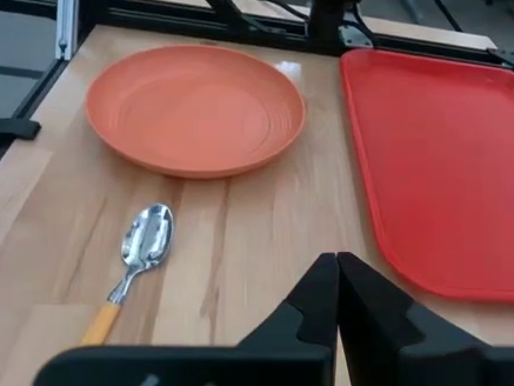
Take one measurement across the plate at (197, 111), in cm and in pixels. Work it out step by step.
Physical size ≈ 23.7 cm
Edges: (86, 104), (304, 118)
Size in pixels = √((304 − 86)² + (118 − 104)²) = 218 px
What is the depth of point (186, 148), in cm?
41.4
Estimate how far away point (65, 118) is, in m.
0.422
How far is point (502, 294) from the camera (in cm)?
33.9
